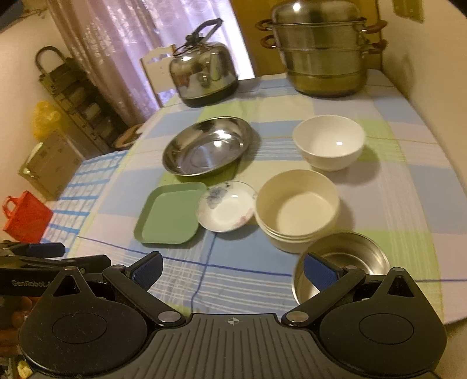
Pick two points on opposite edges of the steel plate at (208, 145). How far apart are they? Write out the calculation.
True size ≈ 21.1 cm
Edges: (162, 163), (252, 129)
Size in pixels = sqrt((252 - 162)^2 + (163 - 129)^2) = 96 px
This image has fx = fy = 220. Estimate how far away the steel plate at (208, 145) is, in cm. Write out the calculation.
Depth = focal length * true size / size in pixels = 220 * 21.1 / 96 = 48.4 cm
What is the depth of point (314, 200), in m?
0.327
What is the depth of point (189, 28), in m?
1.224
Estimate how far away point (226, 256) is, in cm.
31.4
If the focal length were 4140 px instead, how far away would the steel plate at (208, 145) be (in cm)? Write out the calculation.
Depth = focal length * true size / size in pixels = 4140 * 21.1 / 96 = 909.9 cm
